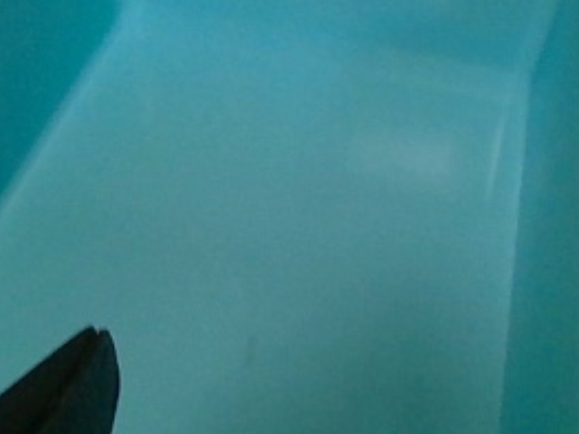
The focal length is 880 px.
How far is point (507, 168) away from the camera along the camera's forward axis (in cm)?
40.7

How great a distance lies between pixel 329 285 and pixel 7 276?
0.128 meters

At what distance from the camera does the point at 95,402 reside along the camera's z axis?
9.8 cm

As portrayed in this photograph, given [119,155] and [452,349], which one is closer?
[452,349]

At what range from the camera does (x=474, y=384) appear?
1.095 ft

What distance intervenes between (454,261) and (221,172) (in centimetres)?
11.2

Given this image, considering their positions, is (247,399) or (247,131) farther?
(247,131)

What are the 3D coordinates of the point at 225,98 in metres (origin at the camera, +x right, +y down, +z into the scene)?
(-0.031, -0.059, 0.434)

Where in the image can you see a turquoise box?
(553, 272)

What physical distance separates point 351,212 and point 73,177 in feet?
0.404

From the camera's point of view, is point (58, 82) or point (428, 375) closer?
point (428, 375)

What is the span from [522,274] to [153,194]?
16.3cm

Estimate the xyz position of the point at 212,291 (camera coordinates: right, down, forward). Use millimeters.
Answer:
(-30, 29, 360)

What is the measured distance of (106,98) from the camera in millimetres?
432

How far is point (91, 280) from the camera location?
0.363 meters

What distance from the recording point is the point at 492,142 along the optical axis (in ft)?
1.369

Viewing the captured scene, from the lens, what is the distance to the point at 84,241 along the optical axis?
0.375 meters

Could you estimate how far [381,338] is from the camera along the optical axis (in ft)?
1.138
